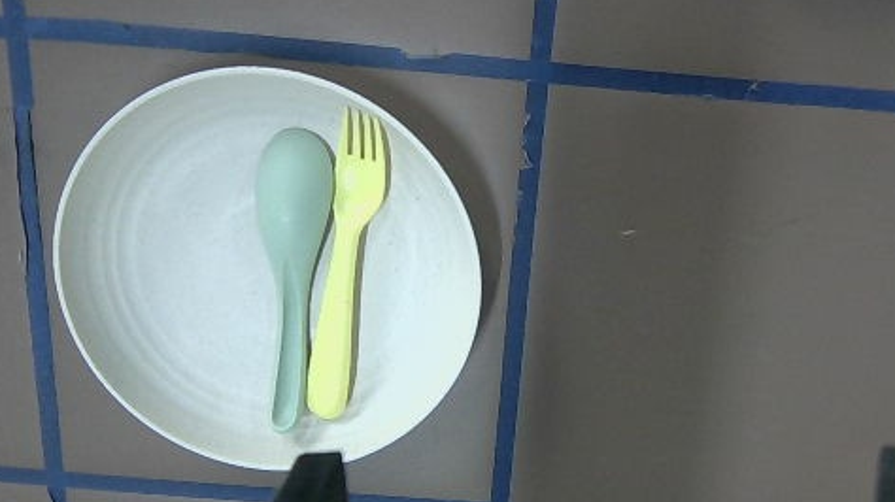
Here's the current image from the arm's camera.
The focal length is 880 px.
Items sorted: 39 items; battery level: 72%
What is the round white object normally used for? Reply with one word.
Eating

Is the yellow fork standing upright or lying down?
Lying down

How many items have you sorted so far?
I have sorted 39 items so far.

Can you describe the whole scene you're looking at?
A round white dish sits on a grey-brown surface marked into sections with blue tape. Lying side by side in the dish are a pale green spoon and a yellow fork. The section to the right is empty, and dark gripper parts show at the bottom and right edges of the view.

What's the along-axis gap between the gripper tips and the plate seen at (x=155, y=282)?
The plate seen at (x=155, y=282) lies ahead of the gripper tips, along the gripper axis, by 27.1 cm.

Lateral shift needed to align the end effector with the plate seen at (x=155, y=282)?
Measured left/right from the fingertips, the plate seen at (x=155, y=282) sits 21.0 cm left.

